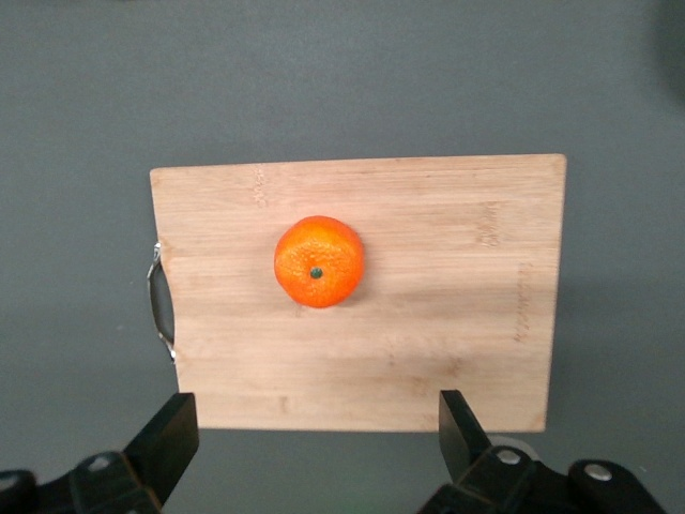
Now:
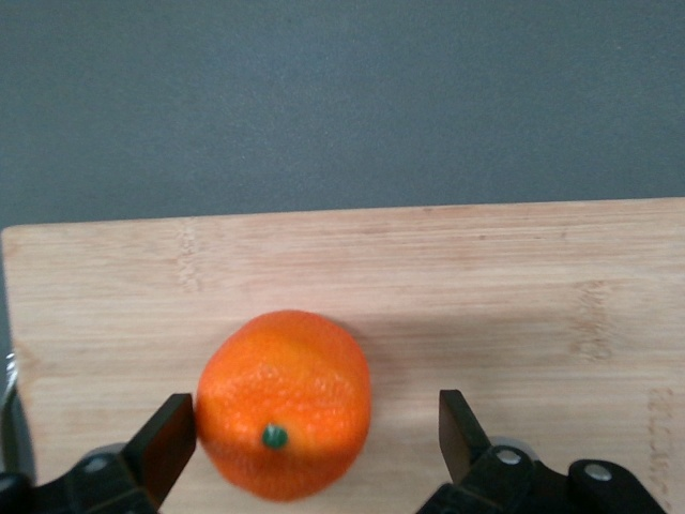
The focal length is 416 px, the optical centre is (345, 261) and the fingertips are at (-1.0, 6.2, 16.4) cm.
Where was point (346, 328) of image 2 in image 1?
[350, 227]
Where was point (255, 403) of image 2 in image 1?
[306, 256]
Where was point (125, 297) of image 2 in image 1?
[223, 210]
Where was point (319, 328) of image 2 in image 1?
[336, 224]
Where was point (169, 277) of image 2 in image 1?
[249, 198]
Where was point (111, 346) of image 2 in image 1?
[215, 239]
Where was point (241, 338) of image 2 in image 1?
[296, 227]
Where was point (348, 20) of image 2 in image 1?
[353, 42]
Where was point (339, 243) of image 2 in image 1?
[347, 179]
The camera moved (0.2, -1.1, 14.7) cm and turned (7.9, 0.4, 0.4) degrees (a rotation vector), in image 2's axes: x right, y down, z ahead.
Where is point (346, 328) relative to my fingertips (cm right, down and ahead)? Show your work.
Same point in image 1: (350, 227)
Lens distortion: small
Without the rotation = (350, 227) rotated by (-7.9, -0.4, -0.4) degrees = (347, 284)
Parallax in y = 284 − 328 = -44 px
Pixels from centre = 284 − 261 = 23 px
Depth = (focal length × move down − pixels from centre × move ahead) ÷ parallax = (416 × (-1.1) − 23 × 14.7) ÷ (-44) = (-457.6 − 338.1) ÷ (-44) = -795.7 ÷ (-44) = 18.1 cm
Right of the camera = (x − centre x) × depth ÷ focal length = (346 − 345) × 18.1 ÷ 416 = 0.0 cm
Down from the camera = (y − centre y) × depth ÷ focal length = (328 − 261) × 18.1 ÷ 416 = 2.9 cm
From the fingertips = (right, down, depth) − fingertips = (0.0, 2.9, 18.1) − (-1.0, 6.2, 16.4) = (1.0, -3.3, 1.7) cm
Would closing now pinch that exact spot? no
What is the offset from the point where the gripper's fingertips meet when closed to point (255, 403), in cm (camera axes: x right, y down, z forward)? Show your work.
Same point in image 1: (306, 256)
Lens distortion: small
Without the rotation = (306, 256) rotated by (-7.9, -0.4, -0.4) degrees = (303, 314)
Parallax in y = 314 − 403 = -89 px
Pixels from centre = 314 − 261 = 53 px
Depth = (focal length × move down − pixels from centre × move ahead) ÷ parallax = (416 × (-1.1) − 53 × 14.7) ÷ (-89) = (-457.6 − 779.1) ÷ (-89) = -1236.7 ÷ (-89) = 13.9 cm
Right of the camera = (x − centre x) × depth ÷ focal length = (255 − 345) × 13.9 ÷ 416 = -3.0 cm
Down from the camera = (y − centre y) × depth ÷ focal length = (403 − 261) × 13.9 ÷ 416 = 4.7 cm
From the fingertips = (right, down, depth) − fingertips = (-3.0, 4.7, 13.9) − (-1.0, 6.2, 16.4) = (-2.0, -1.5, -2.5) cm
Would closing now pinch that exact spot? maybe
